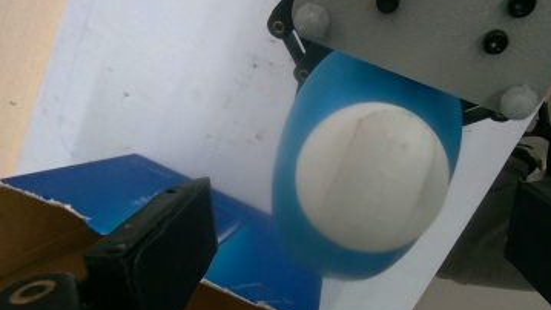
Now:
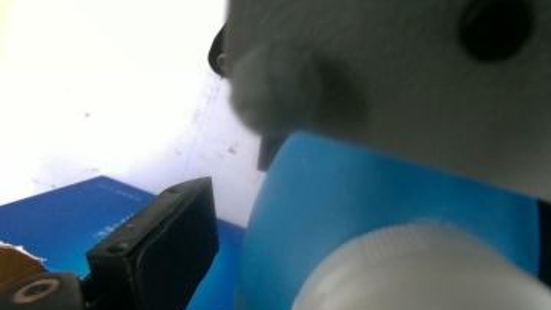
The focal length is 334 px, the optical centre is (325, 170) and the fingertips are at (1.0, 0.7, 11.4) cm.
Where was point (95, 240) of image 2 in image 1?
[129, 211]
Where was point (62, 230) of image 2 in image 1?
[102, 196]
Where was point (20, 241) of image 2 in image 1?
[68, 201]
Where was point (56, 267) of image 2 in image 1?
[100, 227]
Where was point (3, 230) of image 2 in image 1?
[51, 191]
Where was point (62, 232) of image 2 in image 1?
[102, 197]
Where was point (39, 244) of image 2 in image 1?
[83, 205]
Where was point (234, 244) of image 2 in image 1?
[257, 226]
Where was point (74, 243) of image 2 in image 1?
[114, 208]
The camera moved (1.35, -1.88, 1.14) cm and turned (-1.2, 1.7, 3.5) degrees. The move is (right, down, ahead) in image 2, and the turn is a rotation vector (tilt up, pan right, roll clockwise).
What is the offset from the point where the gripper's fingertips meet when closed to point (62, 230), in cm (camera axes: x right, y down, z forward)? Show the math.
Same point in image 1: (102, 196)
Lens distortion: small
With the camera's turn undone = (102, 196) rotated by (1.2, -1.7, -3.5) degrees = (90, 204)
Shift in x = 90 - 62 = 28 px
Pixels from centre = 90 - 325 = -235 px
Depth = (focal length * move right - pixels from centre * move ahead) / shift = (334 * 1.35 - (-235) * 1.14) / 28 = (450.9 - (-267.9)) / 28 = 718.8 / 28 = 25.7 cm
Right of the camera: about -20.5 cm
Down from the camera: about 4.7 cm
From the fingertips = (right, down, depth) - fingertips = (-20.5, 4.7, 25.7) - (1.0, 0.7, 11.4) = (-21.5, 4.0, 14.3) cm
Would the fingertips close on that exact spot? no
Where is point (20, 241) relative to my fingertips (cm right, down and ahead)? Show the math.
Same point in image 1: (68, 201)
Lens distortion: small
With the camera's turn undone = (68, 201) rotated by (1.2, -1.7, -3.5) degrees = (55, 211)
Shift in x = 55 - 20 = 35 px
Pixels from centre = 55 - 325 = -270 px
Depth = (focal length * move right - pixels from centre * move ahead) / shift = (334 * 1.35 - (-270) * 1.14) / 35 = (450.9 - (-307.8)) / 35 = 758.7 / 35 = 21.7 cm
Right of the camera: about -20.0 cm
Down from the camera: about 4.6 cm
From the fingertips = (right, down, depth) - fingertips = (-20.0, 4.6, 21.7) - (1.0, 0.7, 11.4) = (-21.0, 3.9, 10.3) cm
Would the fingertips close on that exact spot? no
